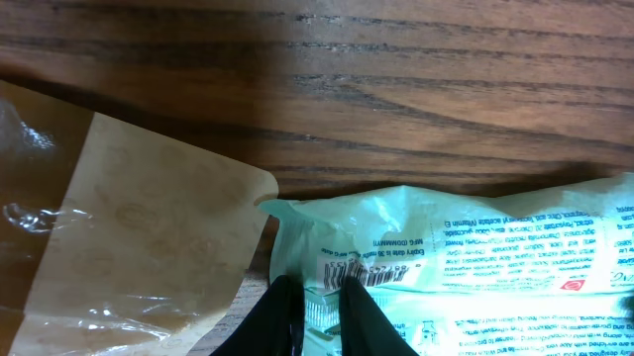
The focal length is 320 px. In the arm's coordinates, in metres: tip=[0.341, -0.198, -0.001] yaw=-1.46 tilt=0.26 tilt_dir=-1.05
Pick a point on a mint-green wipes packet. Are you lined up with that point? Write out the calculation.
Mint-green wipes packet: pixel (485, 271)
Where the gripper would land: (314, 292)
Error right in the image ≈ 0.045 m
Error up in the image ≈ 0.010 m
Image right, in the arm's axes = (cos(yaw), sin(yaw)) = (cos(-1.46), sin(-1.46)) = (0.111, -0.994)
Image up, in the arm's axes = (-sin(yaw), cos(yaw)) = (0.994, 0.111)
Move = error right * image right + error up * image up = 0.045 * (0.111, -0.994) + 0.010 * (0.994, 0.111) = (0.015, -0.044) m
New position = tip + move = (0.341, -0.198) + (0.015, -0.044) = (0.356, -0.242) m
Distance to move = sqrt(0.015^2 + (-0.044)^2) = 0.046 m
Lined up (within 0.02 m)? 0.046 >= 0.02, so no
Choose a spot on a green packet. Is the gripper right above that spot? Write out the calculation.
Green packet: pixel (419, 240)
Where the gripper would land: (314, 292)
Error right in the image ≈ 0.027 m
Error up in the image ≈ 0.018 m
Image right, in the arm's axes = (cos(yaw), sin(yaw)) = (cos(-1.46), sin(-1.46)) = (0.111, -0.994)
Image up, in the arm's axes = (-sin(yaw), cos(yaw)) = (0.994, 0.111)
Move = error right * image right + error up * image up = 0.027 * (0.111, -0.994) + 0.018 * (0.994, 0.111) = (0.021, -0.025) m
New position = tip + move = (0.341, -0.198) + (0.021, -0.025) = (0.362, -0.223) m
Distance to move = sqrt(0.021^2 + (-0.025)^2) = 0.033 m
Lined up (within 0.02 m)? 0.033 >= 0.02, so no
